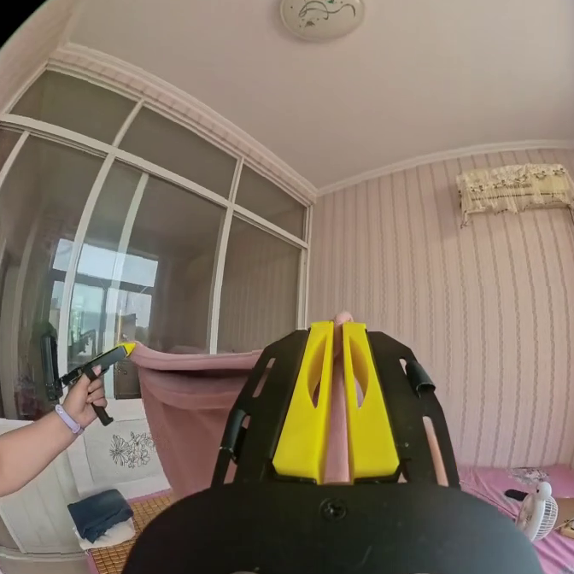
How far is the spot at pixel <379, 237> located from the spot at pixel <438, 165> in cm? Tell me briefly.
Estimated: 91 centimeters.

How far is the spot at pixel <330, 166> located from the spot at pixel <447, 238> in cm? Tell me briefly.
Estimated: 135 centimeters.

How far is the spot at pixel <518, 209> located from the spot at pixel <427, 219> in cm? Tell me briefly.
Estimated: 78 centimeters.

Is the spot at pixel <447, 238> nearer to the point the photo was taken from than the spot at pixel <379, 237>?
Yes.

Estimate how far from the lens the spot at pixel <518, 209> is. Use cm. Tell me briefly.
Roughly 121 centimeters.

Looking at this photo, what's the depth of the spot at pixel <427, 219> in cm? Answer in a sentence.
The depth is 181 centimeters.

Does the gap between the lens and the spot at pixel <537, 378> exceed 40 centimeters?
Yes.

